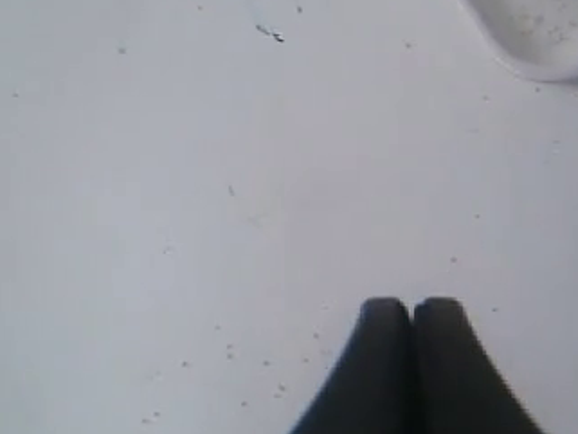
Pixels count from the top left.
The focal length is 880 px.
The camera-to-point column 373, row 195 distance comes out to 0.365m.
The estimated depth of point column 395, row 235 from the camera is 0.362m.
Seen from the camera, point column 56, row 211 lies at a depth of 0.383m.
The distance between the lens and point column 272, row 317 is 0.365m.
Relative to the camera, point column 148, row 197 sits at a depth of 0.379m.
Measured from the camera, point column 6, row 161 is 0.389m away.
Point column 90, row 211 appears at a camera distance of 0.381m.
